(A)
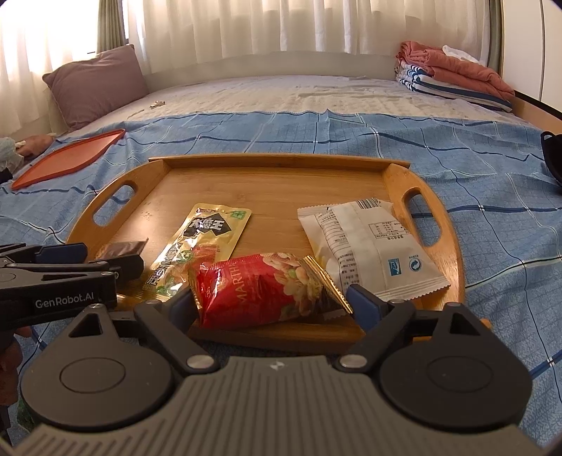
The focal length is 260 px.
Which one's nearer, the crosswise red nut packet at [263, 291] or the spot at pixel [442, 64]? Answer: The crosswise red nut packet at [263, 291]
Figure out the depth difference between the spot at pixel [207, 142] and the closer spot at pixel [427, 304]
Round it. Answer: Approx. 30 centimetres
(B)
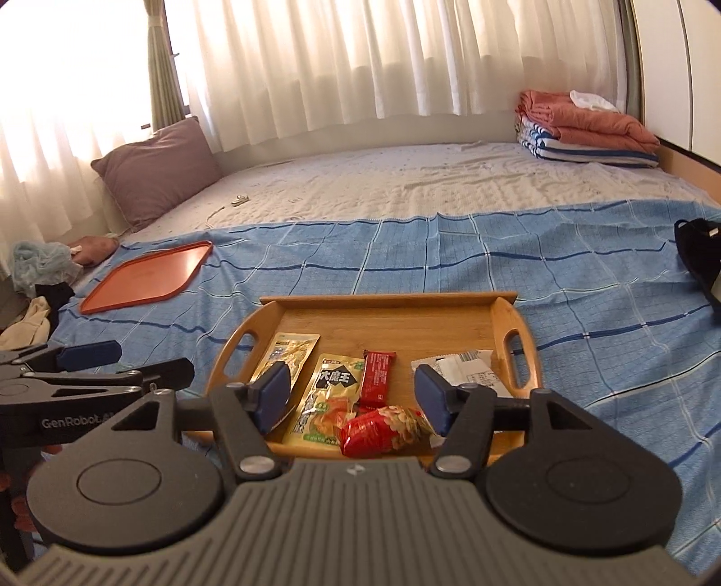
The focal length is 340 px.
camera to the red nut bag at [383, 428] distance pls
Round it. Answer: Approx. 27 centimetres
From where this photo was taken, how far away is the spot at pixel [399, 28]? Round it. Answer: Approx. 114 centimetres
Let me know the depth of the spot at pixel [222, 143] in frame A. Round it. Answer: Approx. 44 centimetres
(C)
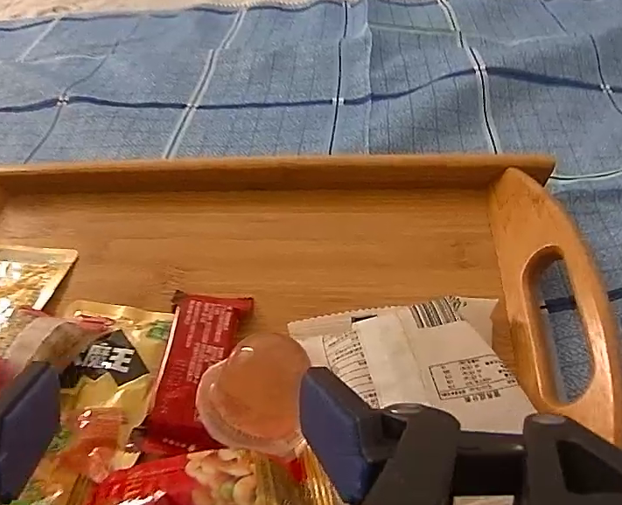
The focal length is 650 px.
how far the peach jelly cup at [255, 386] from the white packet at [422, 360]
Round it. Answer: Approx. 6 centimetres
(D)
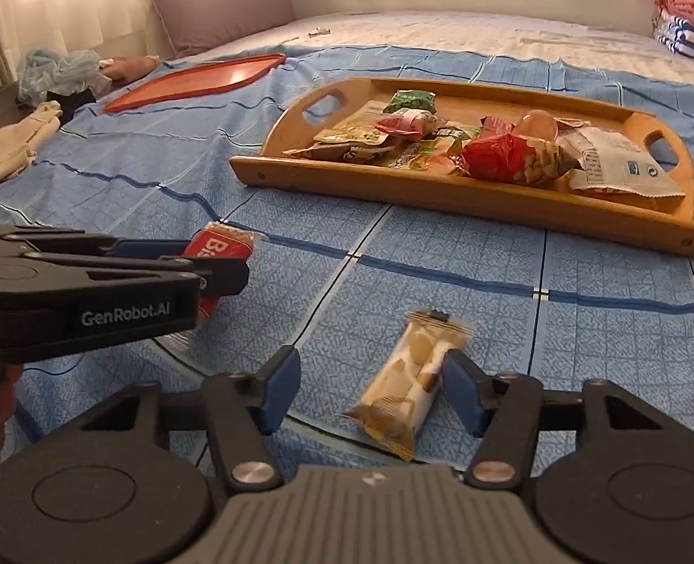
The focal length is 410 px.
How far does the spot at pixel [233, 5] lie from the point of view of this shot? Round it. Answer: Approx. 127 centimetres
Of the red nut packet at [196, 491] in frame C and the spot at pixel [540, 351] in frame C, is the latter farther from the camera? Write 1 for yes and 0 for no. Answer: 1
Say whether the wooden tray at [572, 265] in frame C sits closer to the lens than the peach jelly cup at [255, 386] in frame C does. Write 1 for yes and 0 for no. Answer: 0
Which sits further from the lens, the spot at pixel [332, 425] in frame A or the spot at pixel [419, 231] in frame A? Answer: The spot at pixel [419, 231] in frame A
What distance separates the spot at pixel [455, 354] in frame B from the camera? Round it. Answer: Approx. 38 centimetres
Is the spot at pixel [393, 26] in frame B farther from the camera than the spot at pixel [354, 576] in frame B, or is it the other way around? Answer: The spot at pixel [393, 26] in frame B
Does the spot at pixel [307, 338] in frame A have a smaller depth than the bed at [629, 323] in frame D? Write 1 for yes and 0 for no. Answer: 1
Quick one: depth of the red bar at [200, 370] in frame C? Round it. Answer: Approx. 26 centimetres
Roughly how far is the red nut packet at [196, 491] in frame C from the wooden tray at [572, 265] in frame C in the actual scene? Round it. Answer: Approx. 19 centimetres
